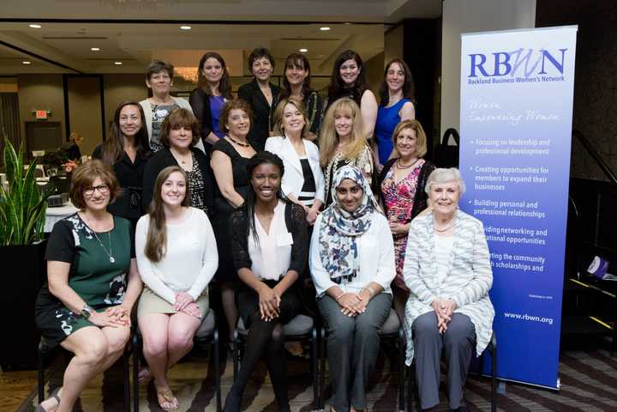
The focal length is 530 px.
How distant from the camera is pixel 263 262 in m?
3.03

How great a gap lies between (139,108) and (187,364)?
1721 mm

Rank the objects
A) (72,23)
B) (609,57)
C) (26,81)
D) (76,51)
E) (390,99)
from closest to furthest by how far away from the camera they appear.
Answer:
(390,99)
(609,57)
(72,23)
(76,51)
(26,81)

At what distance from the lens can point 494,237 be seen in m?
3.20

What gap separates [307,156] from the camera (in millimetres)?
3490

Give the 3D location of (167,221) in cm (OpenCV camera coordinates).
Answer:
(-79, 8, 297)

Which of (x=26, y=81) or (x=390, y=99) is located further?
(x=26, y=81)

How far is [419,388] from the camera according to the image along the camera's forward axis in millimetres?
2717

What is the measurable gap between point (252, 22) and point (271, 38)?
1.79m

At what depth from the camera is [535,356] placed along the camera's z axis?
3.16m

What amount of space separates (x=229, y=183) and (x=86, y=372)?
1388 mm

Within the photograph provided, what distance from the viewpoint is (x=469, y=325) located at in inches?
108

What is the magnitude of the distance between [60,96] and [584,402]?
15.9 m

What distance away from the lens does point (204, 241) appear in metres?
3.00

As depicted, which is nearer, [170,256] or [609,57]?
[170,256]

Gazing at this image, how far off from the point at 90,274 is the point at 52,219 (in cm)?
127

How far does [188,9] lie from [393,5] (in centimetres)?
300

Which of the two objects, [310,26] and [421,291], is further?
[310,26]

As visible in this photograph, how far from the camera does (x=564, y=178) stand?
300 cm

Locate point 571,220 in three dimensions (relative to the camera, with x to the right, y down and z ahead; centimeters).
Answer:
(226, 12, 454)

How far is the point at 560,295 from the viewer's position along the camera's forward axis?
3070 millimetres

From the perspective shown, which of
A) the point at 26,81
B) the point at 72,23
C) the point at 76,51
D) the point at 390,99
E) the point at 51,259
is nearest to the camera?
the point at 51,259

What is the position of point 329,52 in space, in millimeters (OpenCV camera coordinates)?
(485, -3532, 12203)
